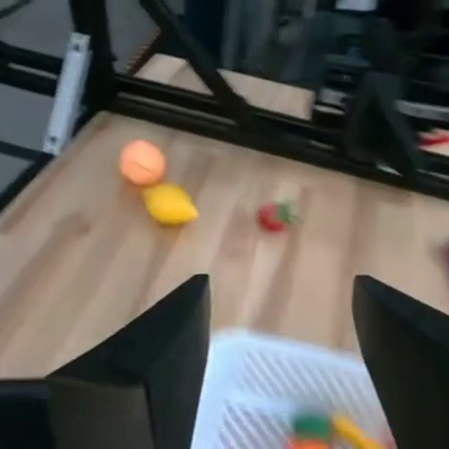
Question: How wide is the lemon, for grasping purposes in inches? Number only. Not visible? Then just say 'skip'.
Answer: 1.9

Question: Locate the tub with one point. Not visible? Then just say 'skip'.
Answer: (281, 399)

